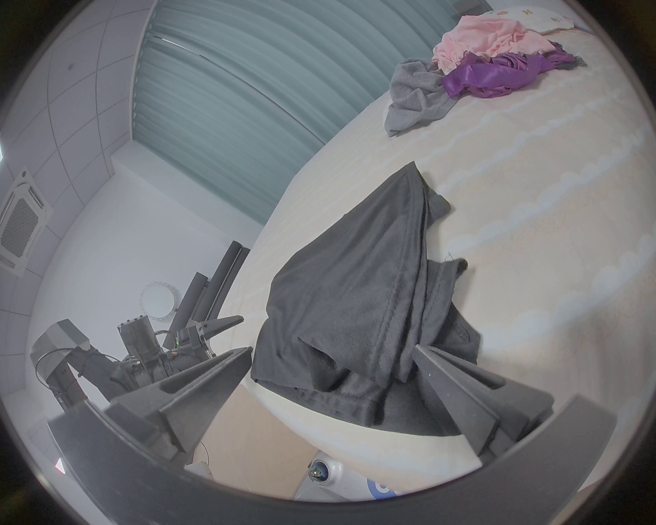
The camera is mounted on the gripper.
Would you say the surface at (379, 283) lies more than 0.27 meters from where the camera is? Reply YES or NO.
NO
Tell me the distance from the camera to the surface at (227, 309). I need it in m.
0.702 meters or so.
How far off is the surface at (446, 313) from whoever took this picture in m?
Roughly 0.098 meters.
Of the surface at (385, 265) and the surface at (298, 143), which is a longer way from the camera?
I'd go with the surface at (298, 143).
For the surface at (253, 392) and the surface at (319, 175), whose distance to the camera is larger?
The surface at (319, 175) is farther.
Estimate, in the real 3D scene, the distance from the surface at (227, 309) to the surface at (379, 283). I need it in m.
About 0.758 meters apart.
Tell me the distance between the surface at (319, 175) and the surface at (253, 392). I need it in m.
I get 0.715 meters.
